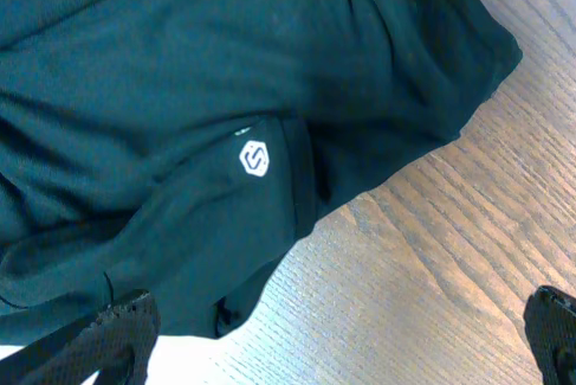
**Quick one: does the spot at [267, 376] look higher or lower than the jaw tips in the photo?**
lower

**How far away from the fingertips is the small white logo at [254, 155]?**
13.1 cm

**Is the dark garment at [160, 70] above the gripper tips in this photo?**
yes

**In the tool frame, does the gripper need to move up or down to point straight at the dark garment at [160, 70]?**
up

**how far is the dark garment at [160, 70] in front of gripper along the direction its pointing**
16.5 cm

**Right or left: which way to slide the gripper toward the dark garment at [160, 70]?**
left

